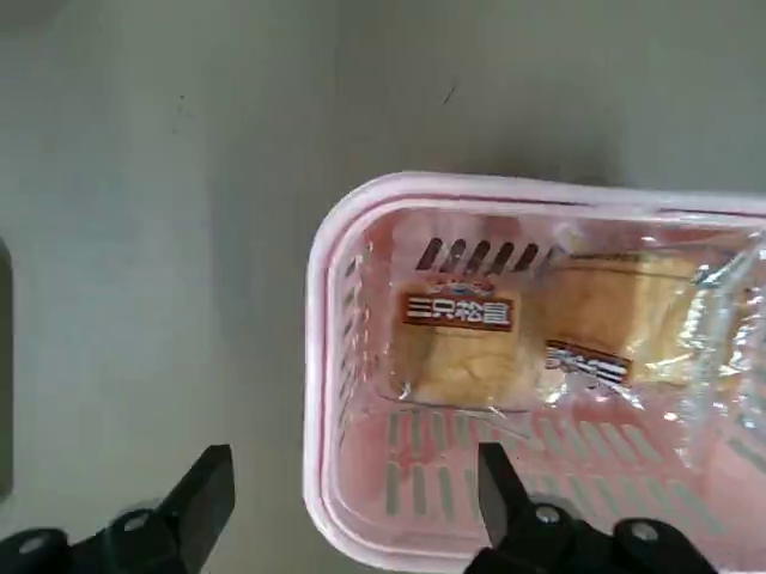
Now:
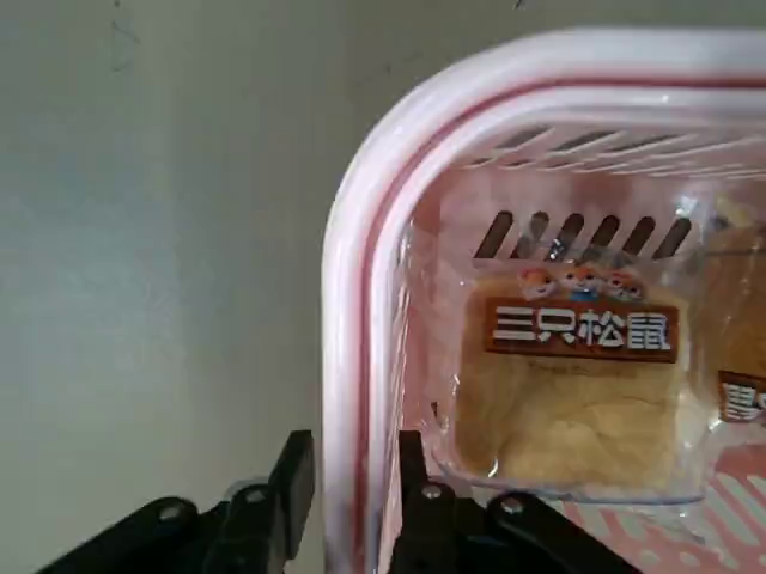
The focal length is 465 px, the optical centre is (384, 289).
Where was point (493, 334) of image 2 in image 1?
[407, 313]
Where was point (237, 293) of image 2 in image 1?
[255, 289]
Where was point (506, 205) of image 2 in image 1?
[438, 234]
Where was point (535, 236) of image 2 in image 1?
[456, 255]
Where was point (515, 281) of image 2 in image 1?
[421, 283]
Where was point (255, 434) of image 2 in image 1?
[264, 389]
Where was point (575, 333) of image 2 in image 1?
[453, 313]
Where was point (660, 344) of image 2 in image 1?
[502, 321]
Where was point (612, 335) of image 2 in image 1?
[475, 315]
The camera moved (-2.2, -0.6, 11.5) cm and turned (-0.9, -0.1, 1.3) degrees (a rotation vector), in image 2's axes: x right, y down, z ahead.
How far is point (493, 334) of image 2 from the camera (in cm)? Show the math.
Same point in image 1: (407, 313)
Lens distortion: small
Corrected for the turn = (407, 313) rotated by (0.9, 0.1, -1.3) degrees = (408, 305)
Shift in x = 408 - 493 = -85 px
Pixels from centre = 408 - 384 = 24 px
Depth = (focal length * move right - pixels from centre * move ahead) / shift = (465 * (-2.2) - 24 * 11.5) / (-85) = (-1023 - 276) / (-85) = -1299 / (-85) = 15.3 cm
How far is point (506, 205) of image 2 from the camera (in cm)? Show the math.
Same point in image 1: (438, 234)
Lens distortion: small
Corrected for the turn = (438, 234) rotated by (0.9, 0.1, -1.3) degrees = (438, 225)
Shift in x = 438 - 506 = -68 px
Pixels from centre = 438 - 384 = 54 px
Depth = (focal length * move right - pixels from centre * move ahead) / shift = (465 * (-2.2) - 54 * 11.5) / (-68) = (-1023 - 621) / (-68) = -1644 / (-68) = 24.2 cm
